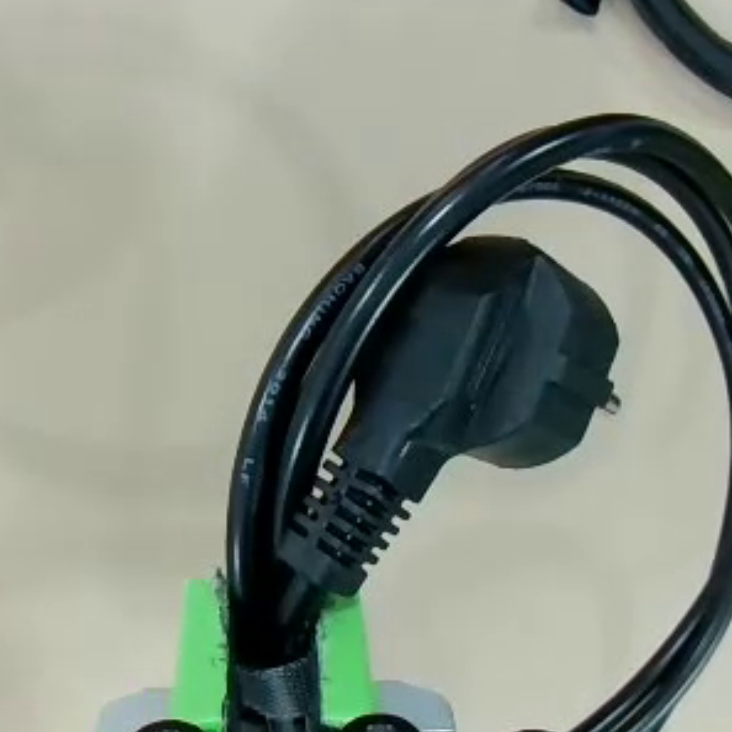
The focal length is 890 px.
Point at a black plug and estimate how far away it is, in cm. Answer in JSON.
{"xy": [486, 366], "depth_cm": 12.7}
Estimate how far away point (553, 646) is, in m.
0.322
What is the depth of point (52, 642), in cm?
31.2
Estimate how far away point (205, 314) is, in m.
0.306
